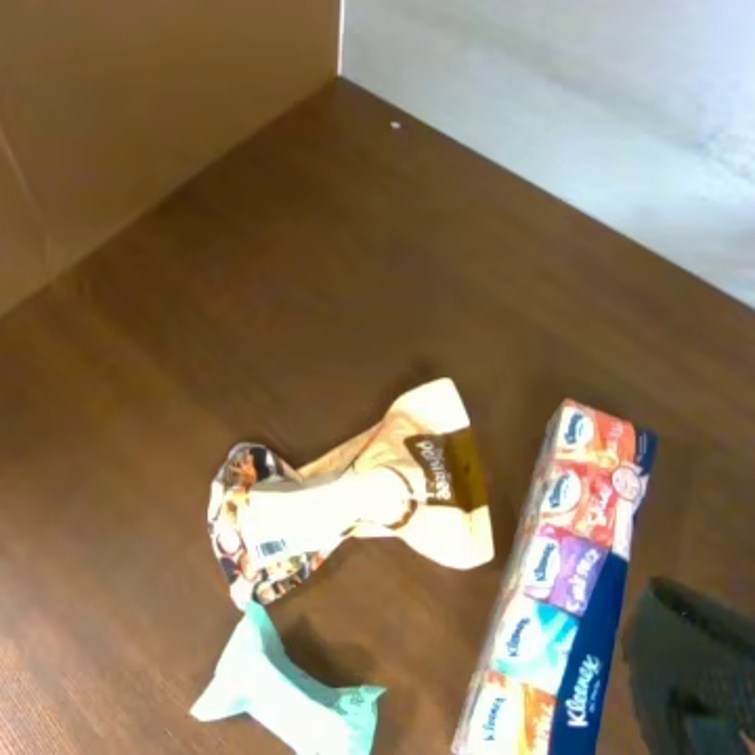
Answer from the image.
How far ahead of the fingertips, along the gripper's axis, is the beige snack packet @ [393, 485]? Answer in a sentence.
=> Moving straight along its axis, the tool tip reaches the level of the beige snack packet @ [393, 485] after 35.9 cm.
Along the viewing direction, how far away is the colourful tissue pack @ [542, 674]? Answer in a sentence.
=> Seen from the camera, the colourful tissue pack @ [542, 674] lies at a depth of 43.2 cm.
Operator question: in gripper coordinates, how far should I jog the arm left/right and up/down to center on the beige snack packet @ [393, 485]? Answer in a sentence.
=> To center the beige snack packet @ [393, 485] on the tool axis, the gripper moves 7.4 cm to the right and 22.8 cm down.
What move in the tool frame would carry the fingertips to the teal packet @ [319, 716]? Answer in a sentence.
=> Measured from the fingertips in the gripper's frame, the teal packet @ [319, 716] lies 1.6 cm to the right, 31.0 cm down and 22.2 cm forward.
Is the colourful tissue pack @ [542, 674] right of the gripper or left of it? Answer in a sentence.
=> With respect to the fingers, the colourful tissue pack @ [542, 674] is located on the right.
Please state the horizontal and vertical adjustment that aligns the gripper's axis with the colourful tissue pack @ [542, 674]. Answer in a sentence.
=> The sideways and vertical offset from the gripper's axis to the colourful tissue pack @ [542, 674] is 15.8 cm to the right and 28.7 cm down.
